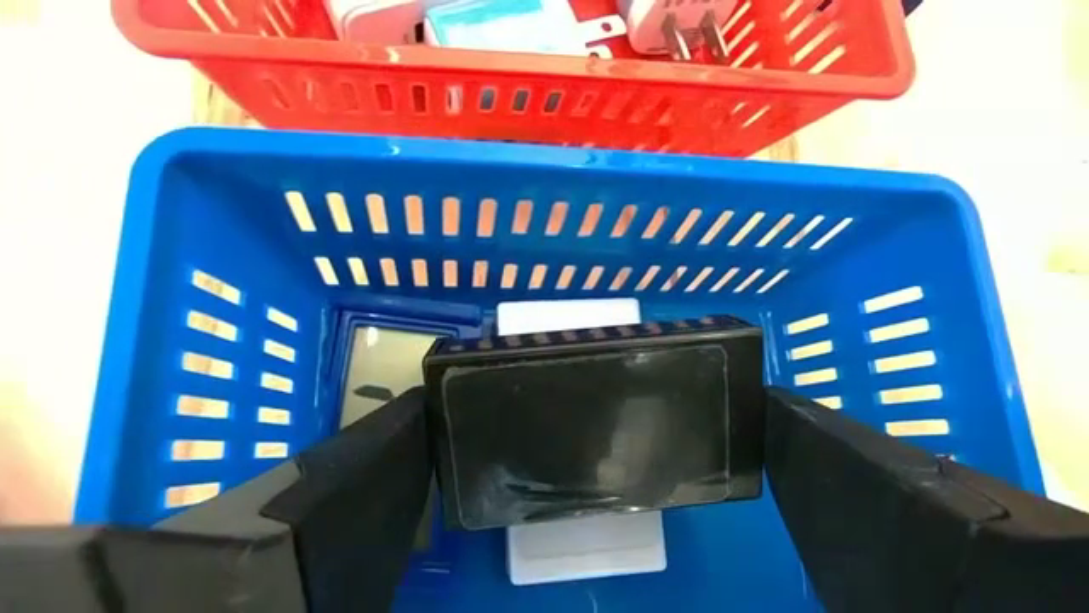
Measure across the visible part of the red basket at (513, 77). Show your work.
Real size ≈ 14.1 cm
Opposite edges: (211, 78), (911, 78)
Size in pixels = 911 - 211 = 700 px
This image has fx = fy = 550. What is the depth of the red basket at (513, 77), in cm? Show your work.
Depth = focal length · real size / size in pixels = 550 · 14.1 / 700 = 11.1 cm
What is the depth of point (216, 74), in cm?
9.9
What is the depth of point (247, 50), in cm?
9.3
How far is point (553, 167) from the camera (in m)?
0.097
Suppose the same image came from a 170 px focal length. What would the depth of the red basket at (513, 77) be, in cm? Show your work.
Depth = focal length · real size / size in pixels = 170 · 14.1 / 700 = 3.4 cm
